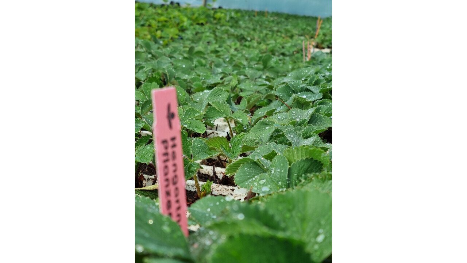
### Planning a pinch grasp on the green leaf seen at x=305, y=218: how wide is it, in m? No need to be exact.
0.05 m

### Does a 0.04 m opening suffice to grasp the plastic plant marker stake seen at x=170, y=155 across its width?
yes

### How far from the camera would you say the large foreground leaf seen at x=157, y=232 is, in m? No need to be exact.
0.39 m

